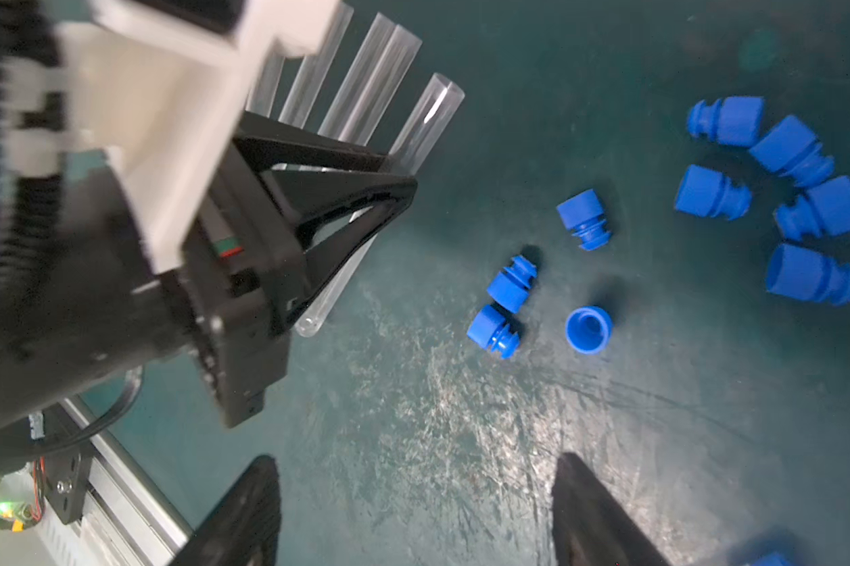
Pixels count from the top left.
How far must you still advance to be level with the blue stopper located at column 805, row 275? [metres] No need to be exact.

about 0.06 metres

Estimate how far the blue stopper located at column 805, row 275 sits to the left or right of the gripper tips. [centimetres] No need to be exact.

right by 13 centimetres

